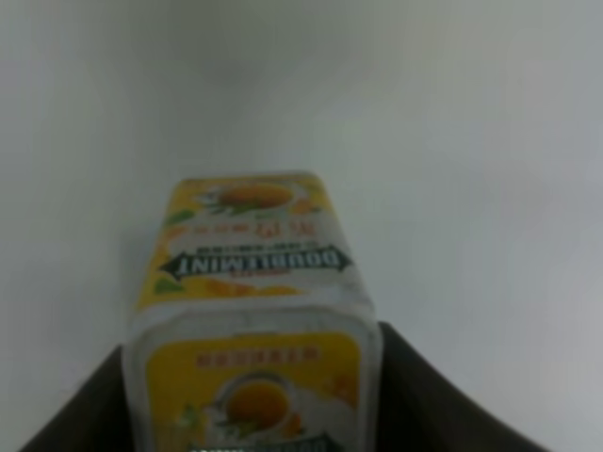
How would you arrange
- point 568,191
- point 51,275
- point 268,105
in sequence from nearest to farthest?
point 568,191
point 268,105
point 51,275

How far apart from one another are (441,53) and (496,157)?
0.186ft

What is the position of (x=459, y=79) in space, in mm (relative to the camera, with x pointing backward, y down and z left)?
(-279, -76, -73)

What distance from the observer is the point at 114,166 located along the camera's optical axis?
0.334 metres

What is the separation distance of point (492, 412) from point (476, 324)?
50mm

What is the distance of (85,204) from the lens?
0.347m

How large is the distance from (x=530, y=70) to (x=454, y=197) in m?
0.068

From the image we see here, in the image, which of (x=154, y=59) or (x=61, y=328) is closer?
(x=154, y=59)

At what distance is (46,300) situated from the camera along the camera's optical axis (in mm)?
372

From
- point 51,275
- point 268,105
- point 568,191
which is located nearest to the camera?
point 568,191

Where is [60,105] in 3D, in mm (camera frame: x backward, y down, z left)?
(-334, -76, 141)

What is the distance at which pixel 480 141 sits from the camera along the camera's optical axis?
282 mm

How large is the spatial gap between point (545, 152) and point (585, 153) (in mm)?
17

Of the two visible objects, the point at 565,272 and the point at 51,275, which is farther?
the point at 51,275

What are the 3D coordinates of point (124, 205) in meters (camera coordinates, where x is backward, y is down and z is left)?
(-0.339, -0.019, 0.107)

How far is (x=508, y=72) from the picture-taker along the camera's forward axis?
0.895 ft

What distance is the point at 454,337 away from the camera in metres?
0.305

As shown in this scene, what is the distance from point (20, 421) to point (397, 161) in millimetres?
311

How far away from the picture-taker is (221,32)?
30.2 cm

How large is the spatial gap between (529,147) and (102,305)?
262 mm

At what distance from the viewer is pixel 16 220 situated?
1.186 feet

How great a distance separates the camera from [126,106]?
1.067 feet

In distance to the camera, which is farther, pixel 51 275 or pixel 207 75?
pixel 51 275
